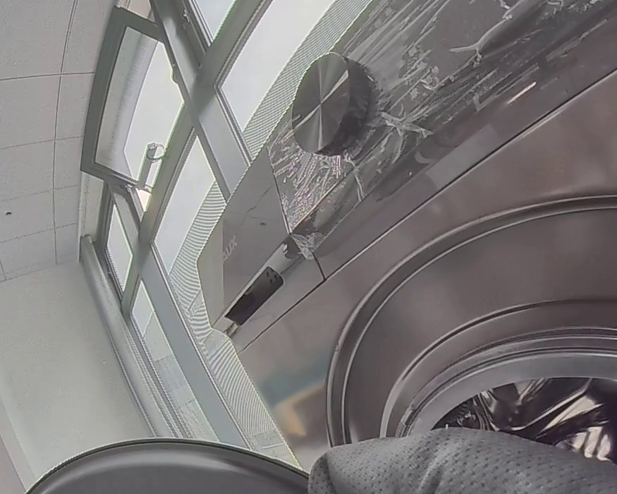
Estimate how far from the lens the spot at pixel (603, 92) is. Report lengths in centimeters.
11.1 cm
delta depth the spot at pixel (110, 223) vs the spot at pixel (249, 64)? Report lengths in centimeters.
190.6 cm
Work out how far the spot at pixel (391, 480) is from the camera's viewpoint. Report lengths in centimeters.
6.9 cm
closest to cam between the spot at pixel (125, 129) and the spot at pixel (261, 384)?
the spot at pixel (261, 384)
